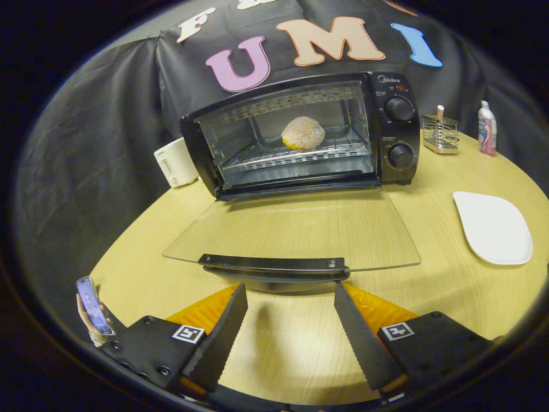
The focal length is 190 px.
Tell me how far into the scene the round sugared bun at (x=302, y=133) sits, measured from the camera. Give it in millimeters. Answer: 248mm
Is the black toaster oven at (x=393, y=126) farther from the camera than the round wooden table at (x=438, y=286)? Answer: yes
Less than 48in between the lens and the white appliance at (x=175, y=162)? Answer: yes
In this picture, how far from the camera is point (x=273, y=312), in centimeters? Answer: 14.7cm
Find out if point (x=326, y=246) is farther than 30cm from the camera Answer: no
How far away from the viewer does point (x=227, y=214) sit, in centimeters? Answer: 31.2cm
